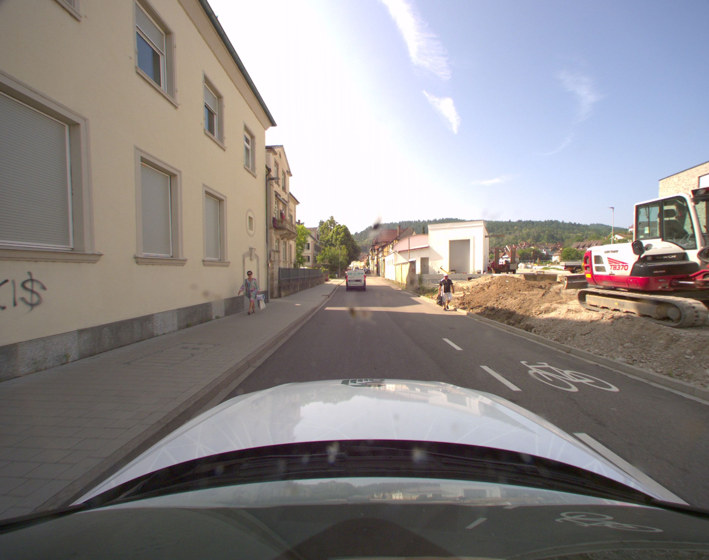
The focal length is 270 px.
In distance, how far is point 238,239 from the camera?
411 inches

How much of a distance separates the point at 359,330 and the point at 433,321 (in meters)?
2.94

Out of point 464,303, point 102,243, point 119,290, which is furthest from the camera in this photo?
point 464,303

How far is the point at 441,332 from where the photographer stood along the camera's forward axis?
7.31m

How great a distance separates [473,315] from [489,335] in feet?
10.6

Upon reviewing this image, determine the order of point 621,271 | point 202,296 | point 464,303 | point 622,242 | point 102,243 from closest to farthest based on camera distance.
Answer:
1. point 102,243
2. point 621,271
3. point 622,242
4. point 202,296
5. point 464,303

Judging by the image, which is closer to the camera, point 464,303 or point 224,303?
point 224,303

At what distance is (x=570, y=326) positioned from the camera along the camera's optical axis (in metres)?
6.30

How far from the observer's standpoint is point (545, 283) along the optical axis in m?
11.4

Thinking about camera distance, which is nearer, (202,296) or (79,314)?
(79,314)

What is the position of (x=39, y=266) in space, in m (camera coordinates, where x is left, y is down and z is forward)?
(4.77, -0.18, 3.96)

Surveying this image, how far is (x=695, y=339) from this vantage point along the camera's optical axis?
4.23m

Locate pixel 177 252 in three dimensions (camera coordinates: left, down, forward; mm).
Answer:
(4827, -689, 7038)

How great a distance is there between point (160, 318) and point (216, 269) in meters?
2.84

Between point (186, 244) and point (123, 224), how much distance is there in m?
2.04

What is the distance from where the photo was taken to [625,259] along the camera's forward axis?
5.69m

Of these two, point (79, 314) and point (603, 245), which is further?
point (603, 245)

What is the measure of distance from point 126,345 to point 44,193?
2.94 m

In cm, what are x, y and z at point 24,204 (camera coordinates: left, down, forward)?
(496, -109, 393)

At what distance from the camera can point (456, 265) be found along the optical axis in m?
31.2

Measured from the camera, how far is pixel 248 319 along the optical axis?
877cm

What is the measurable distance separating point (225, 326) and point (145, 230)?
303 centimetres

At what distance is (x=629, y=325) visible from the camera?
528 cm
